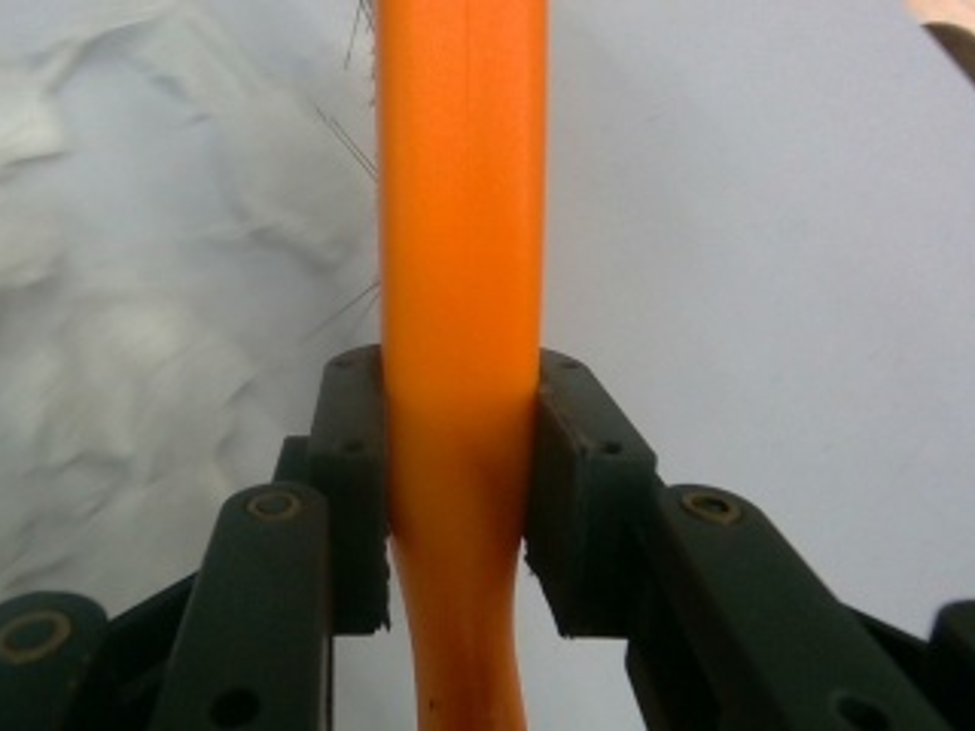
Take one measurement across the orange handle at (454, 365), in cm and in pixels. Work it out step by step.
True span ≈ 2.1 cm
Endpoints: (385, 365), (537, 365)
Apparent span = 537 − 385 = 152 px
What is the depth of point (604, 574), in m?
0.077
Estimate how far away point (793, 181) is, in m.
0.214
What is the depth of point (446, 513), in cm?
9.2
